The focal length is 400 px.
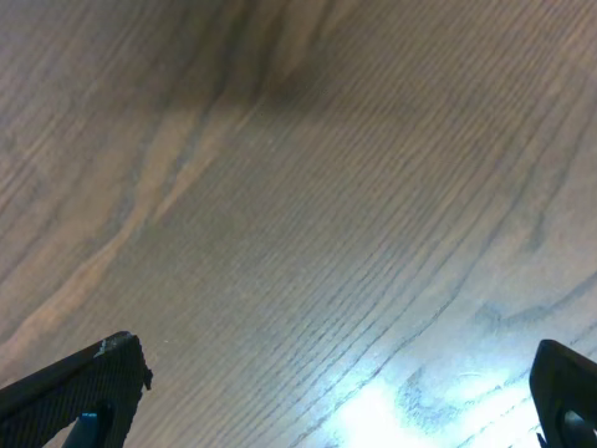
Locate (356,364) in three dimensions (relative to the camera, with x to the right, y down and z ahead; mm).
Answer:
(36, 87, 248)

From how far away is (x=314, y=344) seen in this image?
251 millimetres

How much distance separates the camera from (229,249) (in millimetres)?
253

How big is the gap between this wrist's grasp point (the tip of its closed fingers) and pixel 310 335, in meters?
0.160

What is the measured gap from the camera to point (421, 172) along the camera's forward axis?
236 mm

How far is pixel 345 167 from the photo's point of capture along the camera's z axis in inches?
9.49

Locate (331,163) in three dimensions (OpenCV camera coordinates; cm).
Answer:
(2.0, -3.6, 24.2)

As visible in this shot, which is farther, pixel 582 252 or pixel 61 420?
pixel 582 252

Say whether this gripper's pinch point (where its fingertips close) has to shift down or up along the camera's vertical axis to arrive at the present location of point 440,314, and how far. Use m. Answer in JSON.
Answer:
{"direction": "down", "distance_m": 0.021}

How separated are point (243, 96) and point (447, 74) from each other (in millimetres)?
122

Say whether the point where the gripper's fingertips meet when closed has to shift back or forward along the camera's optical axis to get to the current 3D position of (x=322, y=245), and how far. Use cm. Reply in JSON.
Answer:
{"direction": "forward", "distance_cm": 15.1}

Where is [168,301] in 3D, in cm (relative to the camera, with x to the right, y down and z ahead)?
(-8.0, 4.9, 25.9)

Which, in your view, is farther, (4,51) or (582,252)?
(4,51)

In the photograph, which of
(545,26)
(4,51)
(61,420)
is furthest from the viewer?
(4,51)

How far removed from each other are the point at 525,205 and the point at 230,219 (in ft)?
0.584

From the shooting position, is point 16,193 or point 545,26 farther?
point 16,193

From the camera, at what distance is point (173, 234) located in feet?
0.840

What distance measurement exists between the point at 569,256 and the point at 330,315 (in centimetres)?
14.9

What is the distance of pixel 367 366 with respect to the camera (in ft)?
0.813

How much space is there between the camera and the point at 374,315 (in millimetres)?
245

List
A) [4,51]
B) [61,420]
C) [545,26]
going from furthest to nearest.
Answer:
1. [4,51]
2. [545,26]
3. [61,420]

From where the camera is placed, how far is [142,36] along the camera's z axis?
9.84 inches

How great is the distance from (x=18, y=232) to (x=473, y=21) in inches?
12.10

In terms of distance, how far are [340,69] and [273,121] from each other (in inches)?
1.99

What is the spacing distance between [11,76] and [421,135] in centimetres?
25.3

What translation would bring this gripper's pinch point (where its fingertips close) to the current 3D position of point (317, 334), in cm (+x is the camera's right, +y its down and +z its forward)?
(0.5, 3.4, 15.5)

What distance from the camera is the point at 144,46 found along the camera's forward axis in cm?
25.0
